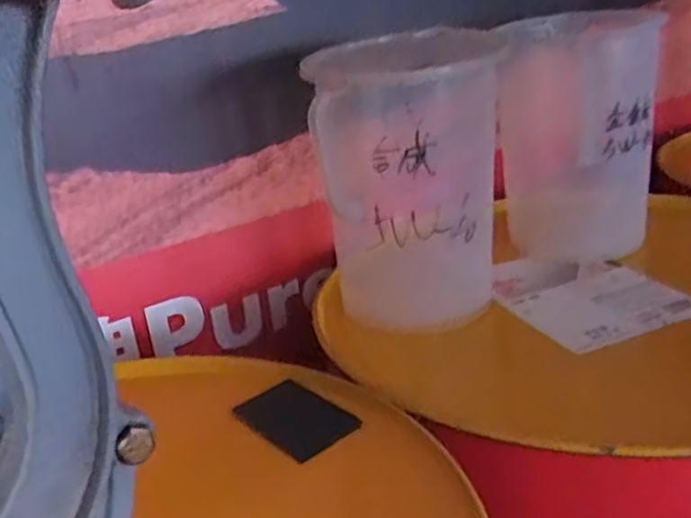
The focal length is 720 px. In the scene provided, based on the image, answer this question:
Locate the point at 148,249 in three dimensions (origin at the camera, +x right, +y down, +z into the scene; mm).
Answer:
(-218, -10, 803)

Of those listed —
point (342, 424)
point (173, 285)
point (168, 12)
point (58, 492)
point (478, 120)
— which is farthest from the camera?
point (173, 285)

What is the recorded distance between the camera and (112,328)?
2.609ft

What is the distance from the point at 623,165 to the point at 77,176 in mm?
585

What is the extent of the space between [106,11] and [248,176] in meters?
0.233

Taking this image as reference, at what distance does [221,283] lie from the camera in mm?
866

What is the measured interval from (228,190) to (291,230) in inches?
4.19

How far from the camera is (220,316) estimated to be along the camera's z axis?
87.5 centimetres

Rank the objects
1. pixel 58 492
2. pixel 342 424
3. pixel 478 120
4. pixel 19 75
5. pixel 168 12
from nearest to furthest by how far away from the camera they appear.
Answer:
1. pixel 19 75
2. pixel 58 492
3. pixel 342 424
4. pixel 478 120
5. pixel 168 12

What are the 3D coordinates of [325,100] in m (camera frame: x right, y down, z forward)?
(-0.017, -0.135, 0.615)

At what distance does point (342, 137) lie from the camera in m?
0.650

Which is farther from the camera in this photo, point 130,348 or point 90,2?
point 130,348

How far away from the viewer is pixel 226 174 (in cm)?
82.7

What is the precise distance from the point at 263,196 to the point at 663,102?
37.72 inches

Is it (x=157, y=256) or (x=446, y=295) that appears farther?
(x=157, y=256)

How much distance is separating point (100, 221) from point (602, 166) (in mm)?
544

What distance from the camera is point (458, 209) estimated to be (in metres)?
0.685

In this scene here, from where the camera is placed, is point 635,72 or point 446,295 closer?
point 446,295

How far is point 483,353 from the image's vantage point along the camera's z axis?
87.4 cm

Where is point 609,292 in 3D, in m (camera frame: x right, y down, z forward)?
(0.287, 0.037, 0.787)

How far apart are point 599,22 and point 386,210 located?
43.0 centimetres

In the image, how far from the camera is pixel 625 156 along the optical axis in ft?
2.606

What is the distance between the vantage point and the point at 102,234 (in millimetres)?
763
